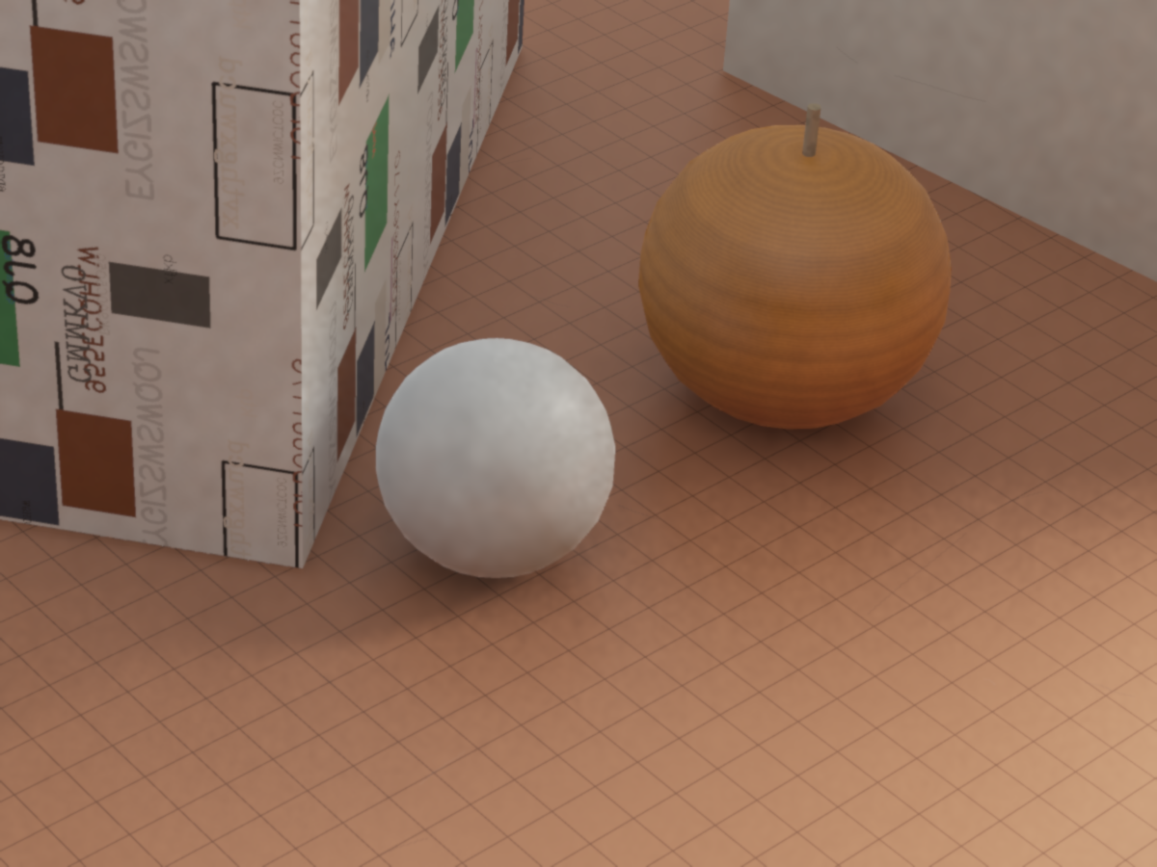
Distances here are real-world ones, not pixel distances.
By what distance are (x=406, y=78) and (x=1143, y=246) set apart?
168mm

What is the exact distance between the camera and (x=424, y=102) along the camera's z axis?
22.46 inches

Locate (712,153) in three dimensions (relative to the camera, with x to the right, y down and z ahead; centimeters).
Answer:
(2.5, -5.3, 55.1)

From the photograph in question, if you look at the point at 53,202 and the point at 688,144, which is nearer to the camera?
the point at 53,202

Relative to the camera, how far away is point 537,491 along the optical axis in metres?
0.499

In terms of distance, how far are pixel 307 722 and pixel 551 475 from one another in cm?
5.9

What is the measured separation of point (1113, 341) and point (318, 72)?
19.9 cm

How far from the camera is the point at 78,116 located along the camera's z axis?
475mm

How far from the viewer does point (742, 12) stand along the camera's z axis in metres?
0.666

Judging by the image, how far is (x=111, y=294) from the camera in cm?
49.5

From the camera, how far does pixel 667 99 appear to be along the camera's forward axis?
2.186 ft

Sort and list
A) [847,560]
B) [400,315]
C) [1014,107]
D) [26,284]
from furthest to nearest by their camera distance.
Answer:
1. [1014,107]
2. [400,315]
3. [847,560]
4. [26,284]

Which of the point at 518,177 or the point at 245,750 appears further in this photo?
the point at 518,177

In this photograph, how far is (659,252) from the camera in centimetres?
54.6

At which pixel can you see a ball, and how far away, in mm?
[495,458], 497 mm

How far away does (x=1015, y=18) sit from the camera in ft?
2.008

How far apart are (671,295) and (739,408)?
0.026 m

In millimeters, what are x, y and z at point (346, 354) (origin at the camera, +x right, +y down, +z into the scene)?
(-43, -15, 533)
